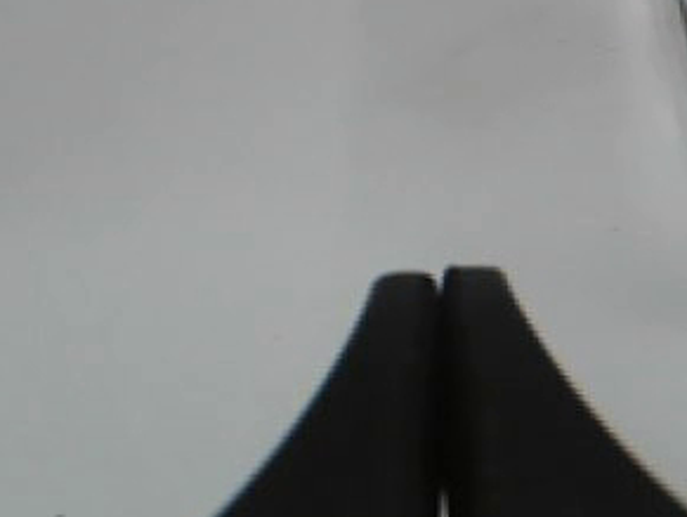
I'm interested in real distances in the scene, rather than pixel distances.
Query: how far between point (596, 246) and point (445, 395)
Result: 325mm
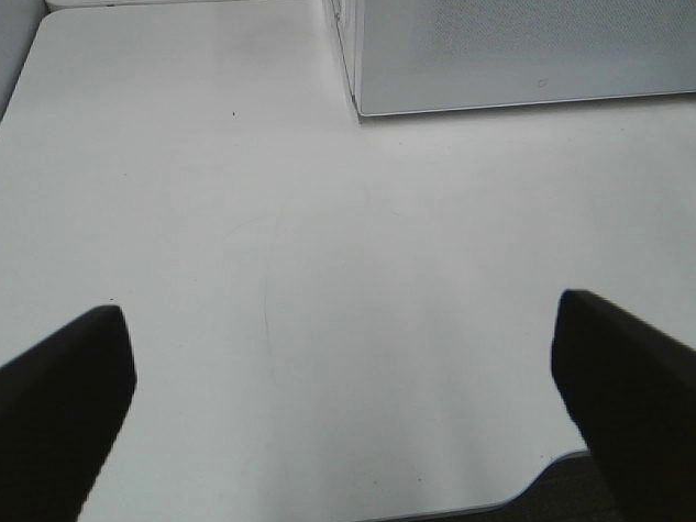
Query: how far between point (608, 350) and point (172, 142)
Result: 492mm
